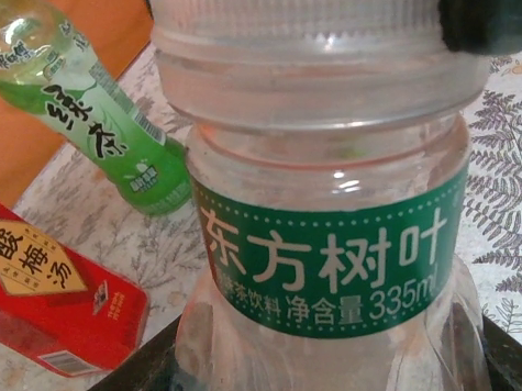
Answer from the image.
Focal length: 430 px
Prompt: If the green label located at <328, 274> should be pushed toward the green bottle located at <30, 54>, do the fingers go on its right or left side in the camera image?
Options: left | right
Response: right

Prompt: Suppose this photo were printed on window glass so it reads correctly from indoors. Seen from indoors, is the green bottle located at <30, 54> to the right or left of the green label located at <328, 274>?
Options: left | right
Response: left

